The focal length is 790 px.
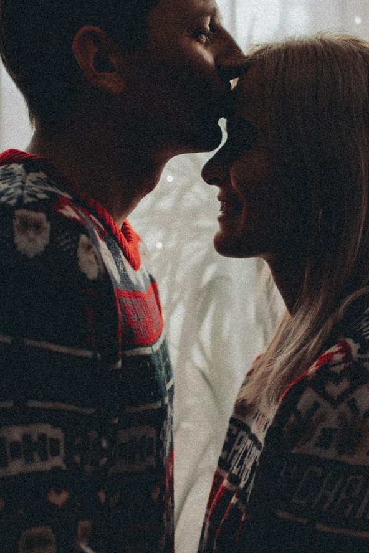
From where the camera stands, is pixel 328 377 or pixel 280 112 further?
pixel 280 112

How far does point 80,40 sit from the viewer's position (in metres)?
0.95

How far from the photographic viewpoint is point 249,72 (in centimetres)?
106

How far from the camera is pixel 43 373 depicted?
729 mm

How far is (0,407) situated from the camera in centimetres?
72

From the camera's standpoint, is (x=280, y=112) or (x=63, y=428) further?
(x=280, y=112)

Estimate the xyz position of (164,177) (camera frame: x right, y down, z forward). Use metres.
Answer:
(-0.05, -0.23, 1.80)

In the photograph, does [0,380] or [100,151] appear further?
[100,151]

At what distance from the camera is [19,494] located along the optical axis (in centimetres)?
72

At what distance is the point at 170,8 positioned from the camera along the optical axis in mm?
1016

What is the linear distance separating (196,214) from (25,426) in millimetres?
1132

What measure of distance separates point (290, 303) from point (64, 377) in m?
0.46

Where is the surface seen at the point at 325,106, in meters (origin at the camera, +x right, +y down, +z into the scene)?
(0.17, -0.21, 0.96)

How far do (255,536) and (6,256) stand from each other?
39 cm

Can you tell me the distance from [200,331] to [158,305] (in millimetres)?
750

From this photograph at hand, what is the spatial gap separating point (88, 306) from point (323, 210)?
13.9 inches

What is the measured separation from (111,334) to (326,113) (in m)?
0.39

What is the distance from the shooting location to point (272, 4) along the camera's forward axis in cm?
181

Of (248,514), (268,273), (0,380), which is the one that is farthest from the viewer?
(268,273)

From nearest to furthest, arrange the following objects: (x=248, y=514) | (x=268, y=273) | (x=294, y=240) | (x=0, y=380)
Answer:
(x=0, y=380)
(x=248, y=514)
(x=294, y=240)
(x=268, y=273)

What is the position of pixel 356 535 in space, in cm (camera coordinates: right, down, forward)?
(16, 25, 75)

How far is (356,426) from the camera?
0.75m

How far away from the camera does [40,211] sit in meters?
0.78
